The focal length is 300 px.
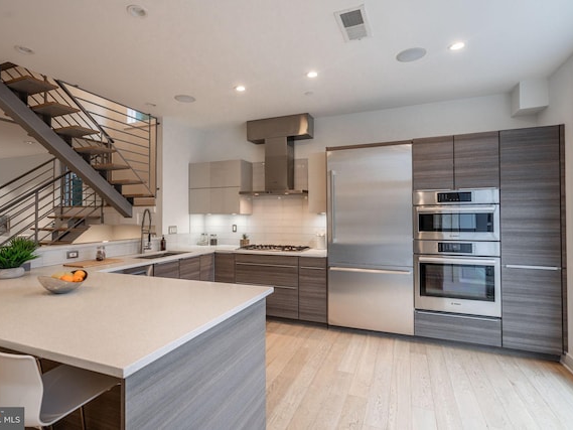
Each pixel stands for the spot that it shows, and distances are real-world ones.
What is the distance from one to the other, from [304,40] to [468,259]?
258cm

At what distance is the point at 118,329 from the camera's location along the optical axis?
1175mm

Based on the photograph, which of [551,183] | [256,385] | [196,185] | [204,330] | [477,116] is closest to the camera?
[204,330]

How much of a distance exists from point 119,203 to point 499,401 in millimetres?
4424

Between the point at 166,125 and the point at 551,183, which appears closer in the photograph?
the point at 551,183

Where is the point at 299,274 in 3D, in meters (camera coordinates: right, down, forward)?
(0.16, 0.74, 3.74)

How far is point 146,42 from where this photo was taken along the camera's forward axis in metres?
2.34

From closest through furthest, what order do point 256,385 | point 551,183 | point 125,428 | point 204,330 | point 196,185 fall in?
point 125,428
point 204,330
point 256,385
point 551,183
point 196,185

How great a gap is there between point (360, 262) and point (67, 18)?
332cm

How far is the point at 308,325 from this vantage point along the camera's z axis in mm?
3749

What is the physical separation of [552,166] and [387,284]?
187 centimetres

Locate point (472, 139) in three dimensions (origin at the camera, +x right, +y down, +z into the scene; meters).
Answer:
(1.86, -0.76, 3.09)

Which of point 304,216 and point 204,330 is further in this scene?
point 304,216

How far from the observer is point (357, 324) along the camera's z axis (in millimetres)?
3456

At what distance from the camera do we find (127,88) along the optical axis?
318 cm

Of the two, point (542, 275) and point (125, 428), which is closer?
point (125, 428)

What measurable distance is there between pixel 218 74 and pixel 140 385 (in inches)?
108

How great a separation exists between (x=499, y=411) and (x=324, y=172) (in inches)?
109

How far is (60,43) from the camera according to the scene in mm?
2324

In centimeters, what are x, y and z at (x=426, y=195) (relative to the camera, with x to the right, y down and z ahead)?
(147, -20, 324)

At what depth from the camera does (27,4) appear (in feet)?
6.18

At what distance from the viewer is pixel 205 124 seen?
14.9 feet

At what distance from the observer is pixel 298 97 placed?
3.50m
